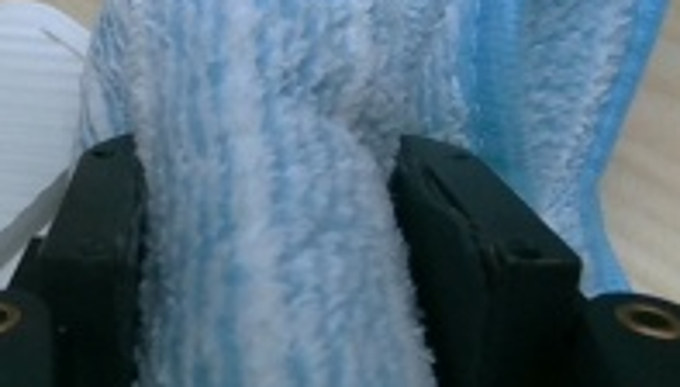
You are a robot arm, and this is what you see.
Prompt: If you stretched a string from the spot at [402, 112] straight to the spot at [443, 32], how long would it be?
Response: 1 cm

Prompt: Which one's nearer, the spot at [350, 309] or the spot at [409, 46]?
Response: the spot at [350, 309]

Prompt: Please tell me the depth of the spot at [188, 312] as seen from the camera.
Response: 7 cm

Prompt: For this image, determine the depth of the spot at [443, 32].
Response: 10 cm

